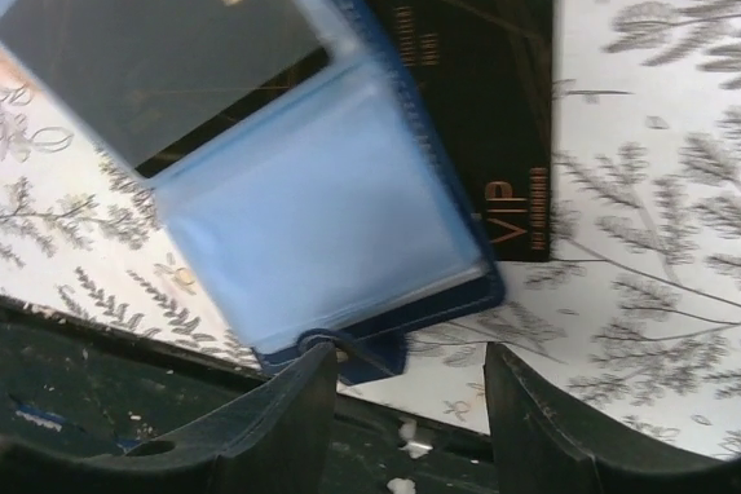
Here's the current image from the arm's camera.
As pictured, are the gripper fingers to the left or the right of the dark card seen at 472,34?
left

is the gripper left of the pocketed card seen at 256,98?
No.

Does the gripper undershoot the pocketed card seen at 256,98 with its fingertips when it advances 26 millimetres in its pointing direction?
Yes.

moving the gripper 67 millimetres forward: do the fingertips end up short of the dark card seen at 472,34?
No.

